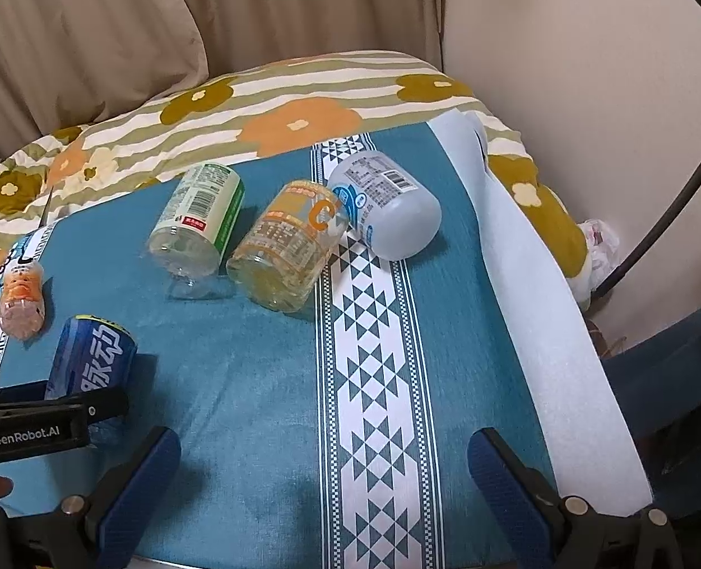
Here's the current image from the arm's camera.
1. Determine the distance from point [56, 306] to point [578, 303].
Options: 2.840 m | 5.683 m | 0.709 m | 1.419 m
0.709 m
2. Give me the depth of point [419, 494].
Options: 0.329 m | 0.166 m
0.166 m
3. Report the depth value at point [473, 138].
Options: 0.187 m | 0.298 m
0.298 m
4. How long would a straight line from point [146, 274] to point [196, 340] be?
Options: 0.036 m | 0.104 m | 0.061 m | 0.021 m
0.104 m
